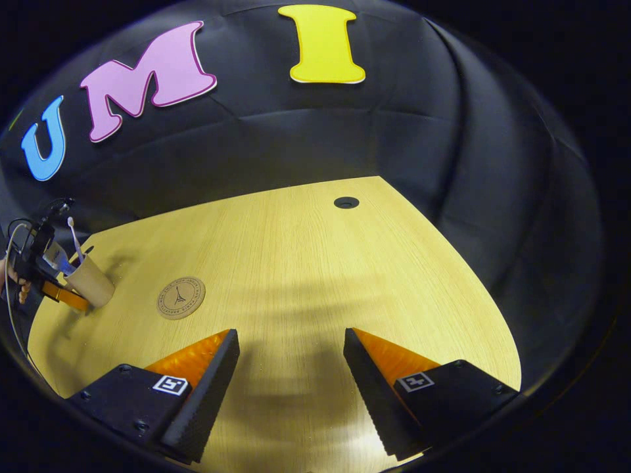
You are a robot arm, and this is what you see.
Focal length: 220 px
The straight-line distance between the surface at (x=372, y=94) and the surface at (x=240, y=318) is 53.5 centimetres.
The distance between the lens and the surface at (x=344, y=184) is 50.2 centimetres.
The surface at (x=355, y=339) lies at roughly 12.4 centimetres from the camera.
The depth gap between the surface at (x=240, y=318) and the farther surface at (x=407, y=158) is 24.8 centimetres.
